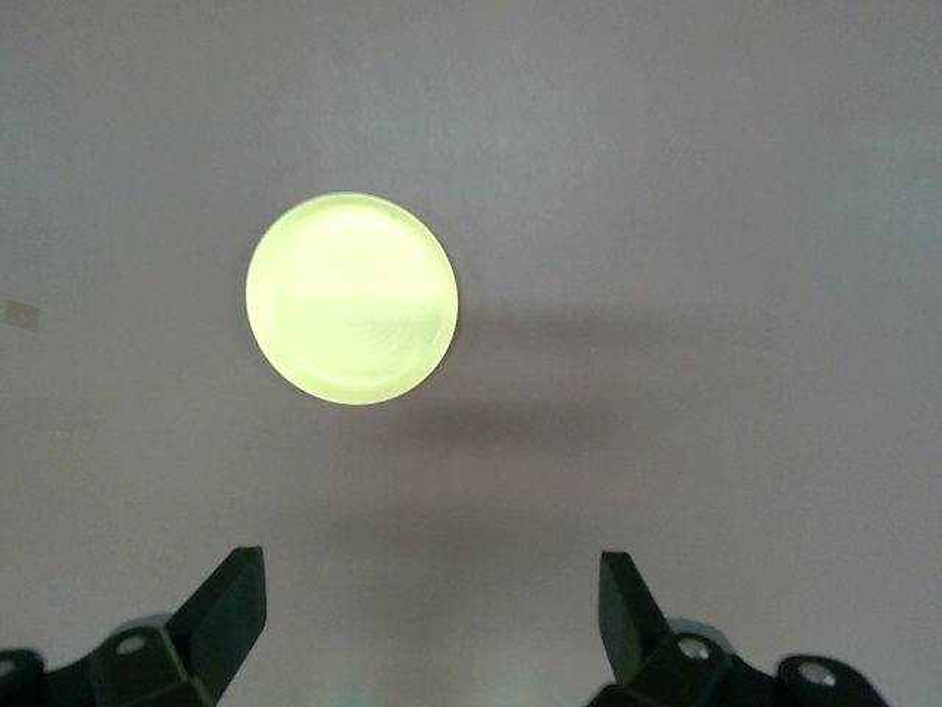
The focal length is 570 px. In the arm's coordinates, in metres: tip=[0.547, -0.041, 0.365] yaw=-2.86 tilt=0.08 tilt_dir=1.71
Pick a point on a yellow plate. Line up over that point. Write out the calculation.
Yellow plate: at (352, 296)
Where the gripper would land: (463, 341)
Gap right in the image ≈ -0.099 m
Gap up in the image ≈ 0.042 m
Image right, in the arm's axes = (cos(yaw), sin(yaw)) = (cos(-2.86), sin(-2.86)) = (-0.961, -0.278)
Image up, in the arm's axes = (-sin(yaw), cos(yaw)) = (0.278, -0.961)
Move = gap right × image right + gap up × image up = -0.099 × (-0.961, -0.278) + 0.042 × (0.278, -0.961) = (0.107, -0.013) m
Target = tip + move = (0.547, -0.041) + (0.107, -0.013) = (0.654, -0.054) m
Distance to move = √(0.107² + (-0.013)²) = 0.108 m
Lined up already (within 0.02 m)? 0.108 ≥ 0.02, so no
